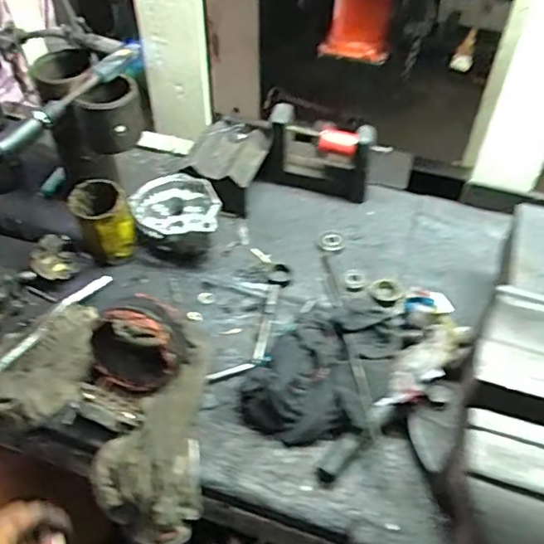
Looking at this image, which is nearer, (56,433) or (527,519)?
(527,519)

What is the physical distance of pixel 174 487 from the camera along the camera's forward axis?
66.8 centimetres

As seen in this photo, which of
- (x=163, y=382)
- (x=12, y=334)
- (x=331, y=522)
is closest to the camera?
(x=331, y=522)

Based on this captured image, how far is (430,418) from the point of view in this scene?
679mm

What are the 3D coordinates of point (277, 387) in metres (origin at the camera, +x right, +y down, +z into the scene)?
(0.006, 0.137, 0.674)

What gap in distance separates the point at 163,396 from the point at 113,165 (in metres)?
0.45

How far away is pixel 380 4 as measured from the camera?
1025 mm

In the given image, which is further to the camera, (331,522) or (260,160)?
(260,160)

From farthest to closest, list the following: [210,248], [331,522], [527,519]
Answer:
[210,248]
[331,522]
[527,519]

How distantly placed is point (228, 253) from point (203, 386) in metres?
0.24

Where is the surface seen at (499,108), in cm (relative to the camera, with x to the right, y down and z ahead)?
(38.1, -27.4, 95.6)

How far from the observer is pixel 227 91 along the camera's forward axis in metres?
1.57

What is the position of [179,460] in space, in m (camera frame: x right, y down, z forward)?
(-0.109, 0.223, 0.674)

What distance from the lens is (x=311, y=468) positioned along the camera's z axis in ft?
2.23

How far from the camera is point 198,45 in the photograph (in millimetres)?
1081

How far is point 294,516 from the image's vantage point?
652 mm

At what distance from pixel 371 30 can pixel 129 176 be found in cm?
53.4

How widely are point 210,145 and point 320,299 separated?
322mm

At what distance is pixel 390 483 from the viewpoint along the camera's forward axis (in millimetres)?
670

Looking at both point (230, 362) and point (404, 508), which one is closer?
point (404, 508)

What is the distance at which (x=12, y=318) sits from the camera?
2.703 feet

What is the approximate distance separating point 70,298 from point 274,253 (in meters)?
0.32

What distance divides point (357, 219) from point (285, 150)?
0.17m
